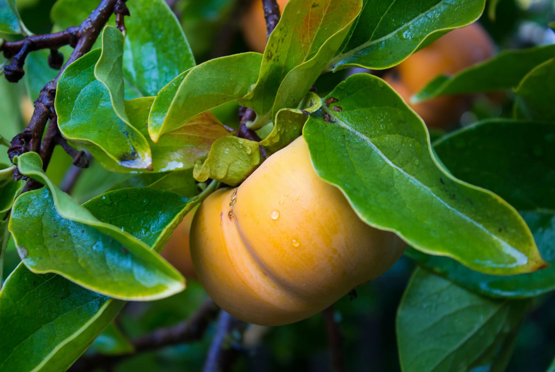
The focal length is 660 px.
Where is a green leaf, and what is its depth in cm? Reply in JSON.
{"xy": [411, 182], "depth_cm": 20.9}
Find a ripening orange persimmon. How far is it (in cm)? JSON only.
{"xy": [285, 243], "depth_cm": 21.8}
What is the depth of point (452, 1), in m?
0.235
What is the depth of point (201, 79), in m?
0.206
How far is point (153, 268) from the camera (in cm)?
19.6
